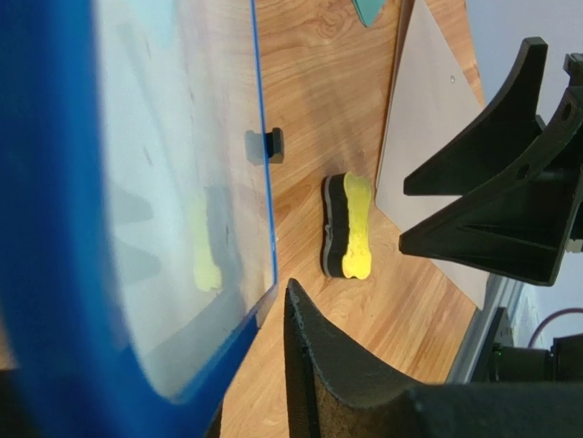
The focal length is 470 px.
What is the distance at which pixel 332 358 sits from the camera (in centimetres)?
8.5

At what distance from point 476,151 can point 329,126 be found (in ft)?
0.329

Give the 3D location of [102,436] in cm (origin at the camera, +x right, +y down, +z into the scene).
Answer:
(-1.5, 1.7, 3.5)

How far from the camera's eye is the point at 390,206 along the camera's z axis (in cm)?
41.3

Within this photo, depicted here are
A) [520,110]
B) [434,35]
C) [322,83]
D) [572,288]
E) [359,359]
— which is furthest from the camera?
[572,288]

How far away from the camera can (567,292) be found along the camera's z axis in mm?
828

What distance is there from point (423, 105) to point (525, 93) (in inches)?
7.60

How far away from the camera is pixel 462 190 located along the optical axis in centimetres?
33.0

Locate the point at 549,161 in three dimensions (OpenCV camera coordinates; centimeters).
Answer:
(12.1, -2.7, 22.7)

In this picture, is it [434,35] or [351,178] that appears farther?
[434,35]

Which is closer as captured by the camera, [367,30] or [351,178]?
[351,178]

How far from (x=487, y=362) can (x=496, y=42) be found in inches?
17.14

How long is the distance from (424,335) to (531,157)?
26.1 cm

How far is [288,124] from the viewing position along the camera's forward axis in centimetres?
30.2

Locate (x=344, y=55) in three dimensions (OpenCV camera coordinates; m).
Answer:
(0.040, -0.128, 0.370)

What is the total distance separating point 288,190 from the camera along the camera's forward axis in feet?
0.969

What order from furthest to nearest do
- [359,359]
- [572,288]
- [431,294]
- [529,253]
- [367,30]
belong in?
[572,288], [431,294], [367,30], [529,253], [359,359]

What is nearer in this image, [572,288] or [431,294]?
[431,294]

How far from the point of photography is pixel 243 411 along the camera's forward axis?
0.245 meters

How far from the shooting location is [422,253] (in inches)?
11.06

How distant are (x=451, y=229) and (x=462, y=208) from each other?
1.4 cm

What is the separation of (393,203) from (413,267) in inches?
2.62

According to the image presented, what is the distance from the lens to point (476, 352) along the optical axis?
559mm
